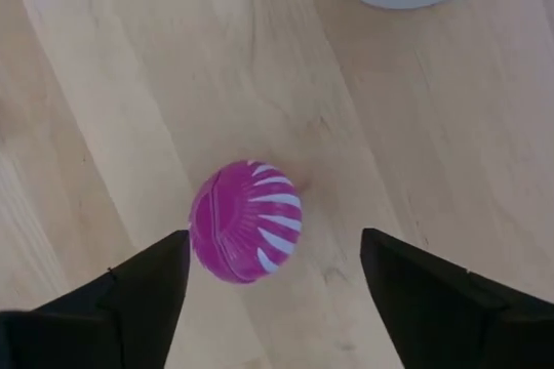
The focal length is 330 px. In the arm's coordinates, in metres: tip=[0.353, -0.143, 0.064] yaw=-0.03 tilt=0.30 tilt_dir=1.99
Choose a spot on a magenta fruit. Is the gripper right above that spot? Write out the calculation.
Magenta fruit: pixel (246, 235)
Where the gripper would land: (276, 226)
Gap right in the image ≈ -0.012 m
Gap up in the image ≈ -0.003 m
Image right, in the arm's axes = (cos(yaw), sin(yaw)) = (cos(-0.03), sin(-0.03)) = (1.000, -0.030)
Image up, in the arm's axes = (-sin(yaw), cos(yaw)) = (0.030, 1.000)
Move = gap right · image right + gap up · image up = -0.012 · (1.000, -0.030) + (-0.003) · (0.030, 1.000) = (-0.012, -0.003) m
Goal = tip + move = (0.353, -0.143) + (-0.012, -0.003) = (0.341, -0.146) m
Distance to move = √((-0.012)² + (-0.003)²) = 0.012 m
Lined up (within 0.02 m)? 0.012 < 0.02, so yes
